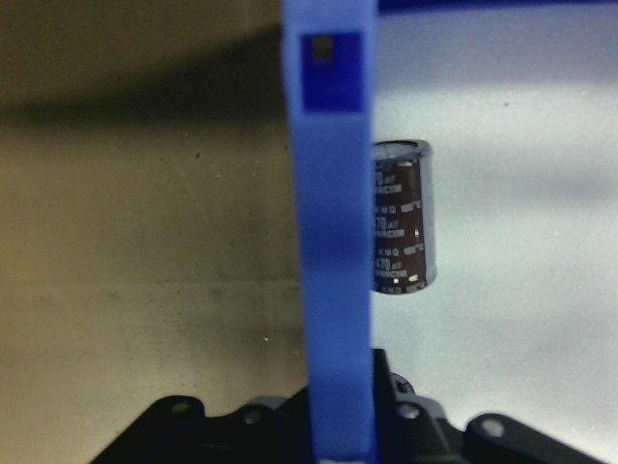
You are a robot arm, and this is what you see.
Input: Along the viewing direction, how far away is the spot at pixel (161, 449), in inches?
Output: 3.9
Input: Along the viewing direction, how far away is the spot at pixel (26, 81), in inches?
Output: 7.5
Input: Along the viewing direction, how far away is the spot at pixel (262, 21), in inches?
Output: 7.3
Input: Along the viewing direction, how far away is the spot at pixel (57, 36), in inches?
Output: 7.3
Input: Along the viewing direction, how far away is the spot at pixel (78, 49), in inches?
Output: 7.4
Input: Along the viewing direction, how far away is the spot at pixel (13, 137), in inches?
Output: 7.9
